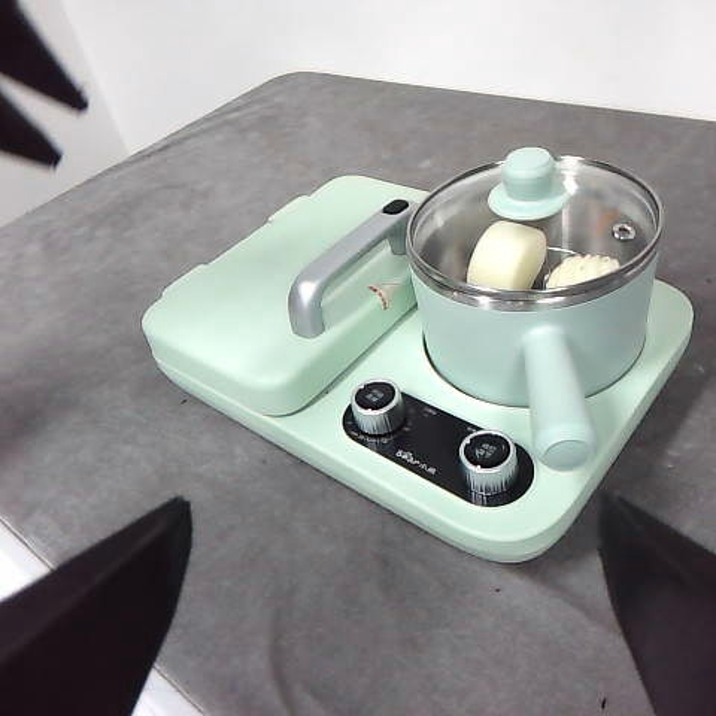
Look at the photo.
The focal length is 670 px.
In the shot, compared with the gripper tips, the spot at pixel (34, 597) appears lower.
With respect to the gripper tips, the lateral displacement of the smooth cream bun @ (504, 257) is 0.07 metres right.
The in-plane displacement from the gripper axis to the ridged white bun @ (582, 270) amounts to 0.11 metres right and 0.03 metres down.
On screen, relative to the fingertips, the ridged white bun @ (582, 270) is higher.
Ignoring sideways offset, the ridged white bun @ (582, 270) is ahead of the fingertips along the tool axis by 0.30 metres.
